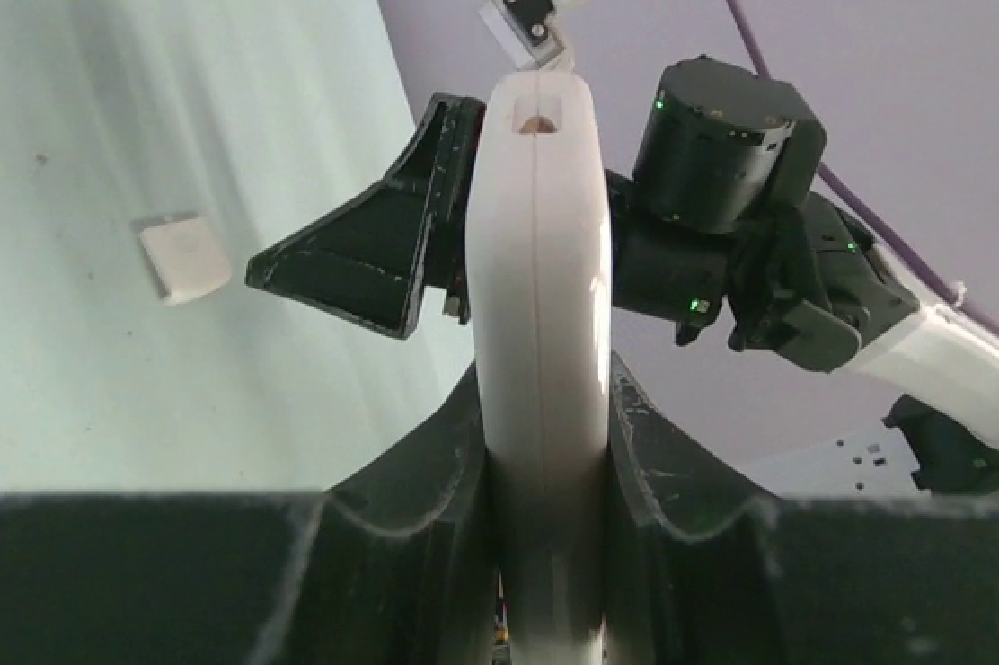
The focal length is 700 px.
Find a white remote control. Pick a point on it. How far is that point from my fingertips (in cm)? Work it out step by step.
Where the fingertips would meet: pixel (550, 337), depth ≈ 14.9 cm
White remote control: pixel (187, 259), depth ≈ 33.1 cm
Ahead = object depth - fingertip depth = 33.1 - 14.9 = 18.2 cm
Right of the fingertips ≈ -17.4 cm
Down from the fingertips ≈ -1.5 cm
Straight-line distance = sqrt(ahead^2 + right^2 + down^2) = sqrt(18.2^2 + (-17.4)^2 + (-1.5)^2) = 25.2 cm
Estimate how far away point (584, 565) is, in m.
0.101
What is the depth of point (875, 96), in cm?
76.8
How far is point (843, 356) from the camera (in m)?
0.335
